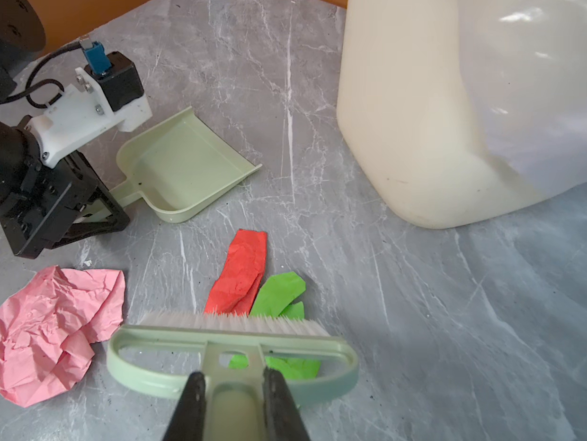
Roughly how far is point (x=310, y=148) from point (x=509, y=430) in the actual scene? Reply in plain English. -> Looks like 0.260 metres.
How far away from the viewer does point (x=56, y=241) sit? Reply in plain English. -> 0.209 metres or so.
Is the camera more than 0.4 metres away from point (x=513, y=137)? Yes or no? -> no
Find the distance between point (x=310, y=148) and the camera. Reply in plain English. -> Depth: 0.359 metres.
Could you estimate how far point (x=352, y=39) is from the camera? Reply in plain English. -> It's about 0.274 metres away.
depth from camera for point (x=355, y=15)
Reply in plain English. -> Depth: 0.259 metres.
